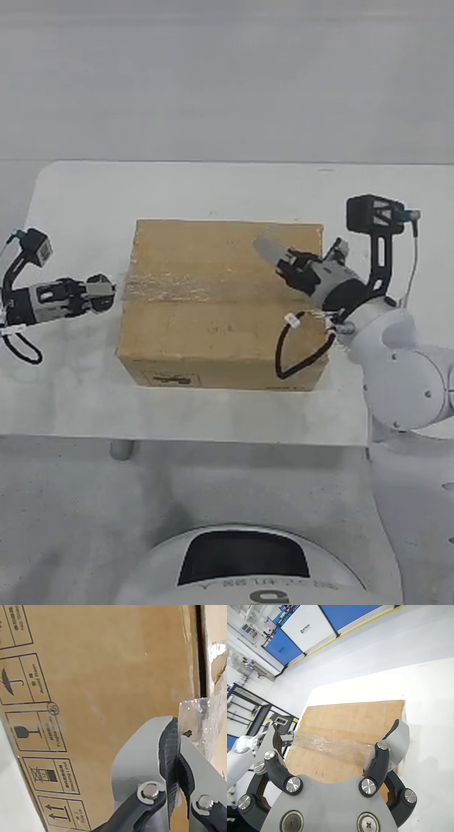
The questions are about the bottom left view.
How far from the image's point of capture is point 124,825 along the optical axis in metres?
0.075

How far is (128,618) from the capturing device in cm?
13.7

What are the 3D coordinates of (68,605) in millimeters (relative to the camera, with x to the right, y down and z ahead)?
(-25, -64, 151)

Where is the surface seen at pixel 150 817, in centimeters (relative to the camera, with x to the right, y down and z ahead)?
(1.3, 3.5, 8.2)

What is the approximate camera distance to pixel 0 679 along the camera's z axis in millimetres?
199

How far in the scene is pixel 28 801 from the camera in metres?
0.231

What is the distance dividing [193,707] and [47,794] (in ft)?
0.501

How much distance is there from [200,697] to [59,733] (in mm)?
106

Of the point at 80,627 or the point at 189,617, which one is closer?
the point at 189,617

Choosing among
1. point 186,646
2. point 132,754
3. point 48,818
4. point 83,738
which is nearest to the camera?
point 132,754

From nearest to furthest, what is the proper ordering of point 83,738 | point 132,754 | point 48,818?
point 132,754, point 83,738, point 48,818

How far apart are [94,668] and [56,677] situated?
1.18 inches

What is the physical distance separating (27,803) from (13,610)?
6.13 inches

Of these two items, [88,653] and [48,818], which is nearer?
[88,653]

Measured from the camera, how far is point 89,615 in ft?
0.483

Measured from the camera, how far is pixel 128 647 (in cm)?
14.2

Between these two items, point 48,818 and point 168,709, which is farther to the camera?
point 48,818

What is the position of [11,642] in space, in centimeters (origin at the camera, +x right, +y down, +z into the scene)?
(-6.6, -5.0, 18.2)

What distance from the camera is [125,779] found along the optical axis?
0.321ft

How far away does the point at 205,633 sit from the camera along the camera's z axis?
0.132 meters

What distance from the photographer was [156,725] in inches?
4.51

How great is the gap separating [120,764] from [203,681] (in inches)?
3.07

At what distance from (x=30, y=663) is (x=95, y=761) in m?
0.079
